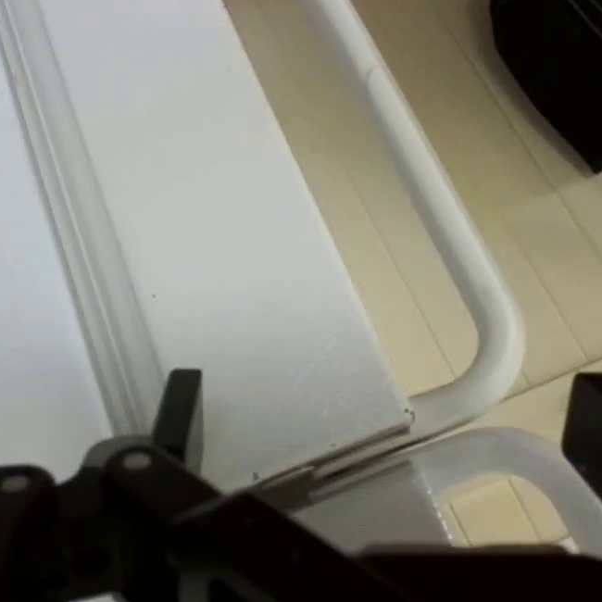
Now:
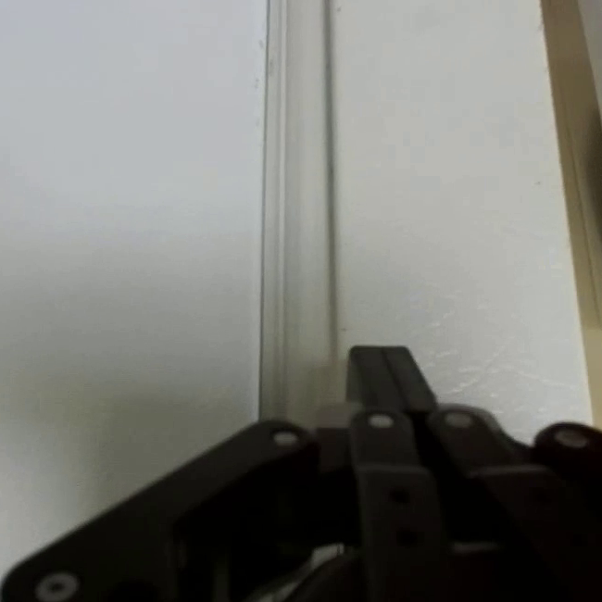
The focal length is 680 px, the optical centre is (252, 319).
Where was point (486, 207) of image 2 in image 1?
[199, 108]
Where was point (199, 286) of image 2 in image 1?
[15, 264]
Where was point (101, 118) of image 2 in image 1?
out of view
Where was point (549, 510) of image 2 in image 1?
on the gripper
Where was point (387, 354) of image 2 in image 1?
on the gripper
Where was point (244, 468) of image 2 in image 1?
on the gripper
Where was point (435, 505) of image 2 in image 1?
on the gripper
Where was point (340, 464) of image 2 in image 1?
on the gripper
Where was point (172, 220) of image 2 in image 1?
out of view
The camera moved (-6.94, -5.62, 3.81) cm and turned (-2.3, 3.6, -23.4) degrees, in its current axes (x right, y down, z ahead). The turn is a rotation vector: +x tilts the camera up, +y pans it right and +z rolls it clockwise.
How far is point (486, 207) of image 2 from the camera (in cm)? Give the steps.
Match in image 1: (199, 108)
Lens distortion: small
Corrected for the turn = (199, 108) rotated by (2.3, -3.6, 23.4) degrees = (251, 65)
Shift in x = 251 − 486 = -235 px
Pixels from centre = 251 − 252 = -1 px
Depth = (focal length × move right − pixels from centre × move ahead) ÷ shift = (680 × (-6.94) − (-1) × 3.81) ÷ (-235) = (-4719.2 − (-3.81)) ÷ (-235) = -4715.39 ÷ (-235) = 20.1 cm
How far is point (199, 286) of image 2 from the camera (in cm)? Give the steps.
Match in image 1: (15, 264)
Lens distortion: small
Corrected for the turn = (15, 264) rotated by (2.3, -3.6, 23.4) degrees = (14, 134)
Shift in x = 14 − 199 = -185 px
Pixels from centre = 14 − 252 = -238 px
Depth = (focal length × move right − pixels from centre × move ahead) ÷ shift = (680 × (-6.94) − (-238) × 3.81) ÷ (-185) = (-4719.2 − (-906.78)) ÷ (-185) = -3812.42 ÷ (-185) = 20.6 cm
